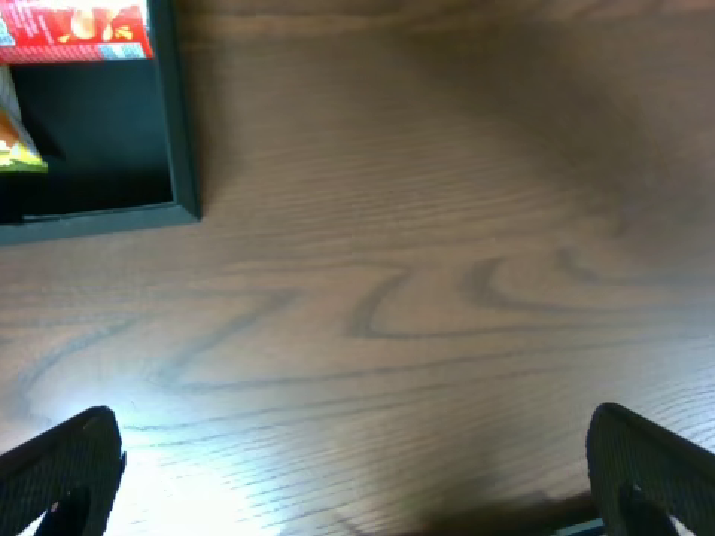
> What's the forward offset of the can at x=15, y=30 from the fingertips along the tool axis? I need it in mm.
220 mm
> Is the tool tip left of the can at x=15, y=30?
no
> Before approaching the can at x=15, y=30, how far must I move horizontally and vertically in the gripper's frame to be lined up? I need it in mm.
left by 184 mm, up by 80 mm
